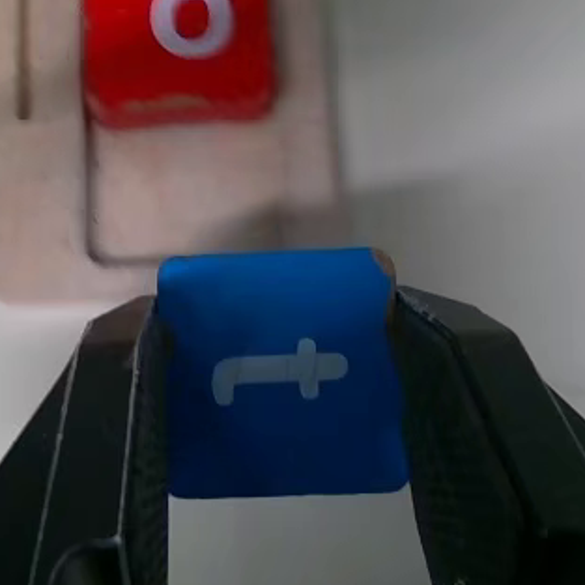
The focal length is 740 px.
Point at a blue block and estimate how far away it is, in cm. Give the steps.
Position in the image: (283, 395)
Edge pixels: (272, 253), (289, 494)
Size in pixels = sqrt((289 - 272)^2 + (494 - 253)^2) = 242 px
Physical size: about 3.1 cm
Distance = focal length * physical size / size in pixels = 740 * 3.1 / 242 = 9.5 cm
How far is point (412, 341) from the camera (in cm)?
8.7
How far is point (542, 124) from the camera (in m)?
0.132
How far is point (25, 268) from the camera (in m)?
0.127
